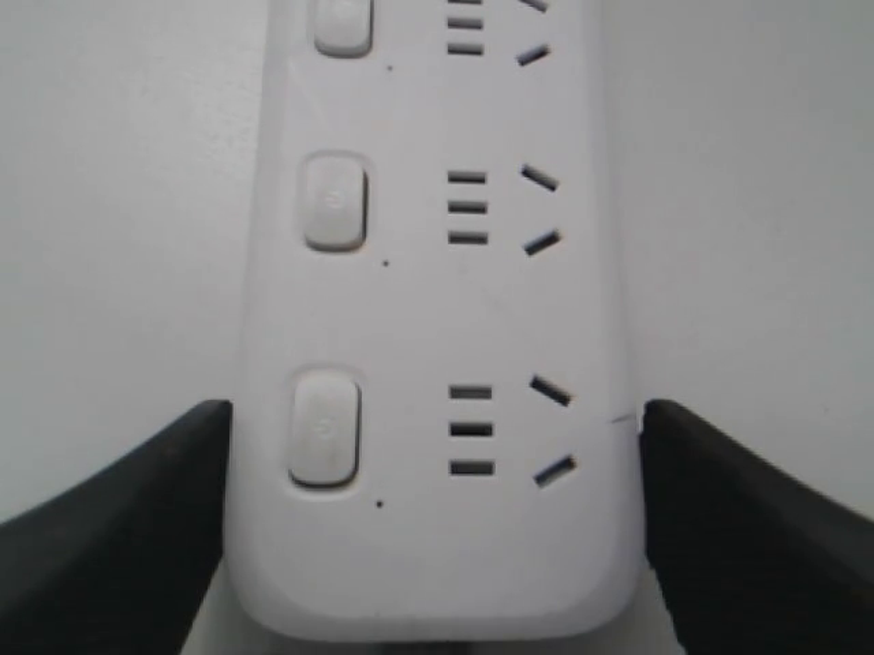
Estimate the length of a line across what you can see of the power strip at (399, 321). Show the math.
True size: about 6.9 cm
Edges: (243, 321), (623, 321)
Size in the image = 623 - 243 = 380 px
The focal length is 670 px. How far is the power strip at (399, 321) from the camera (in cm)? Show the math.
Depth = focal length * true size / size in the image = 670 * 6.9 / 380 = 12.2 cm
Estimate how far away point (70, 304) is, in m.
0.142
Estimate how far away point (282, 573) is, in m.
0.106
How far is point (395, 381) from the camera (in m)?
0.116
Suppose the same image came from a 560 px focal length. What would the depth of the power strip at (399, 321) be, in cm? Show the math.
Depth = focal length * true size / size in the image = 560 * 6.9 / 380 = 10.2 cm
